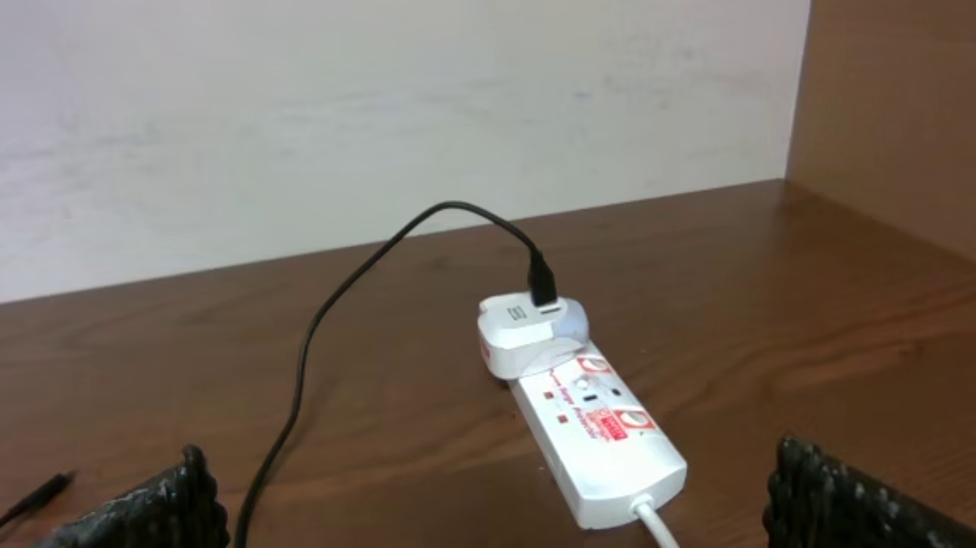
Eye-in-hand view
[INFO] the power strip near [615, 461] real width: 6.2 centimetres
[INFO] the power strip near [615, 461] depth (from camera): 28.6 centimetres
